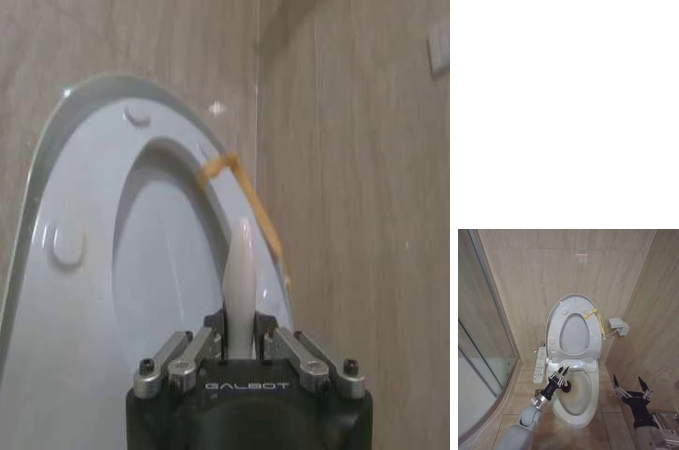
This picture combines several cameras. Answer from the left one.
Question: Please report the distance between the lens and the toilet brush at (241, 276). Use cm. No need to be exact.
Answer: 19 cm

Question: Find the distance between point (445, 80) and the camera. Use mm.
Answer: 644 mm

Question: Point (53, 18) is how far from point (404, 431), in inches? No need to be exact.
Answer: 39 in

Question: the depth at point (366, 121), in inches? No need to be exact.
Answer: 31 in

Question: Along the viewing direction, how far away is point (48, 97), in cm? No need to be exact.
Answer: 64 cm

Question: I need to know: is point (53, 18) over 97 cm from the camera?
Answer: No

